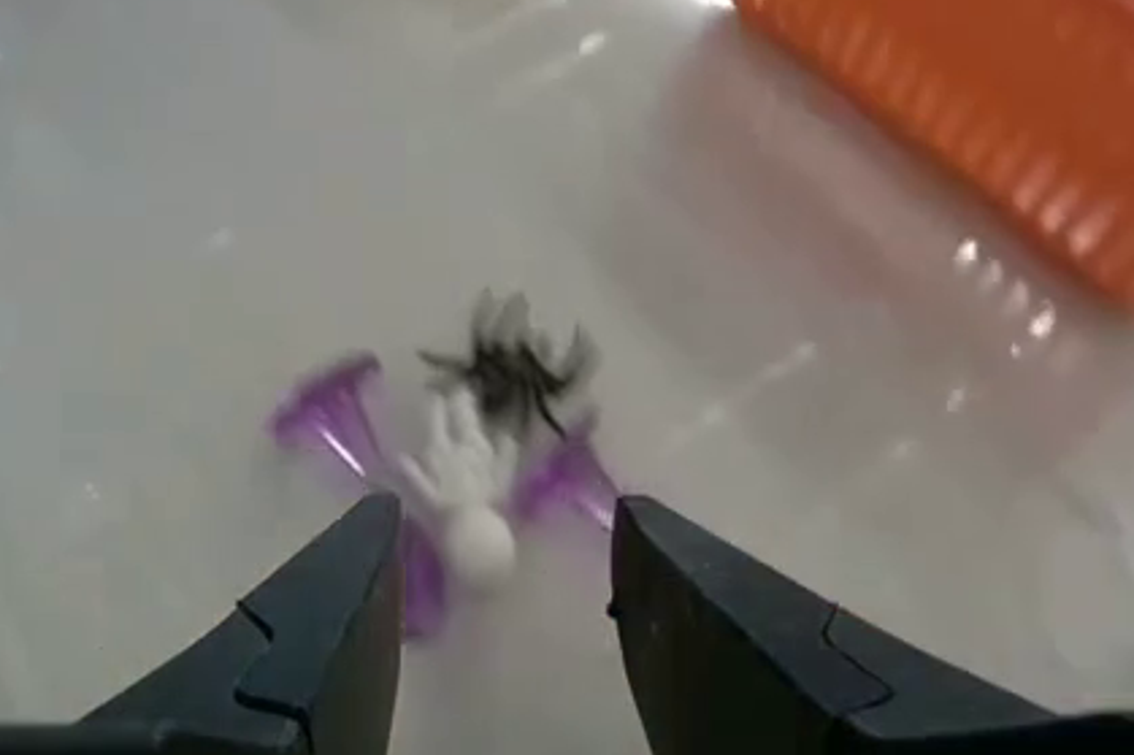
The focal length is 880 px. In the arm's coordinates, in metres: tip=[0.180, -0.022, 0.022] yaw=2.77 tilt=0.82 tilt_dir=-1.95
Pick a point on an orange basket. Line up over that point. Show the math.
Orange basket: at (1078, 47)
Where the gripper would land: (505, 624)
Gap right in the picture ≈ 0.104 m
Gap up in the picture ≈ 0.096 m
Picture right, in the arm's axes = (cos(yaw), sin(yaw)) = (cos(2.77), sin(2.77)) = (-0.932, 0.363)
Picture up, in the arm's axes = (-sin(yaw), cos(yaw)) = (-0.363, -0.932)
Move = gap right * picture right + gap up * picture up = 0.104 * (-0.932, 0.363) + 0.096 * (-0.363, -0.932) = (-0.132, -0.052) m
New position = tip + move = (0.180, -0.022) + (-0.132, -0.052) = (0.048, -0.074) m
Distance to move = sqrt((-0.132)^2 + (-0.052)^2) = 0.142 m
Lined up to begin with (within 0.02 m)? 0.142 >= 0.02, so no
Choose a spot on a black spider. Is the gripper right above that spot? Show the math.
Black spider: at (512, 374)
Where the gripper would land: (505, 624)
Gap right in the picture ≈ 0.003 m
Gap up in the picture ≈ 0.048 m
Picture right, in the arm's axes = (cos(yaw), sin(yaw)) = (cos(2.77), sin(2.77)) = (-0.932, 0.363)
Picture up, in the arm's axes = (-sin(yaw), cos(yaw)) = (-0.363, -0.932)
Move = gap right * picture right + gap up * picture up = 0.003 * (-0.932, 0.363) + 0.048 * (-0.363, -0.932) = (-0.020, -0.044) m
New position = tip + move = (0.180, -0.022) + (-0.020, -0.044) = (0.160, -0.066) m
Distance to move = sqrt((-0.020)^2 + (-0.044)^2) = 0.048 m
Lined up (within 0.02 m)? 0.048 >= 0.02, so no
